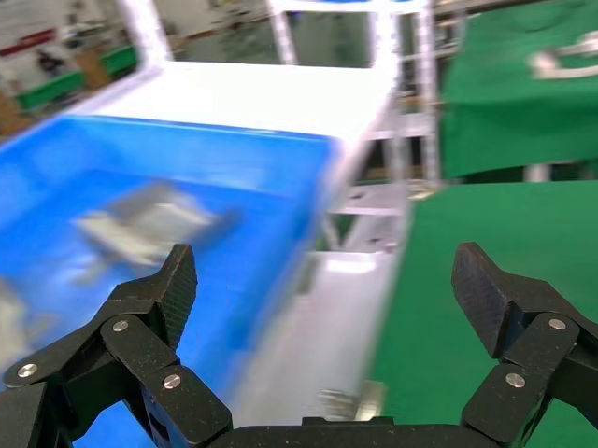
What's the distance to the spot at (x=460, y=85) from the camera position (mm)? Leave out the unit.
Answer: 1310
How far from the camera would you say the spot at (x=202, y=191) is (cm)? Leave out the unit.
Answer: 43.8
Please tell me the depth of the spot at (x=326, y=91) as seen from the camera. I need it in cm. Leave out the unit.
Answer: 61.9
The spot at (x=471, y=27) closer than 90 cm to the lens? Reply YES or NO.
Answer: NO.
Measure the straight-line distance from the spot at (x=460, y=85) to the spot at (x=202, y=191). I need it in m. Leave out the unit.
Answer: 1.147
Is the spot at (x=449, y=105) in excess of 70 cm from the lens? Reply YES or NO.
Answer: YES.
